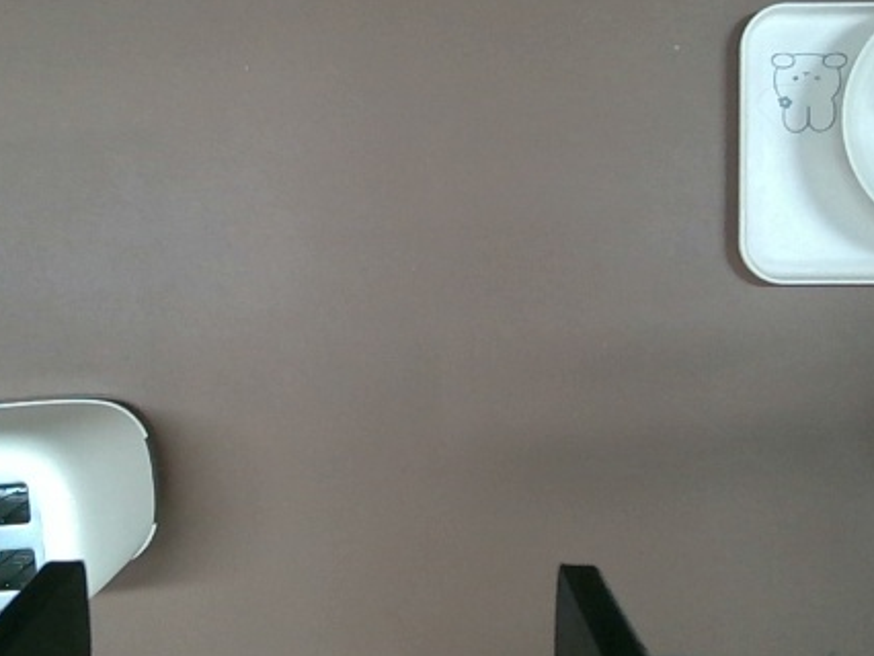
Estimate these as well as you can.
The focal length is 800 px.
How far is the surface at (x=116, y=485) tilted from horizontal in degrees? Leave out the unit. 90
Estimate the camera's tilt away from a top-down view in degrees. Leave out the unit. 4
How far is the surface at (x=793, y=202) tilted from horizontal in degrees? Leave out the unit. 0
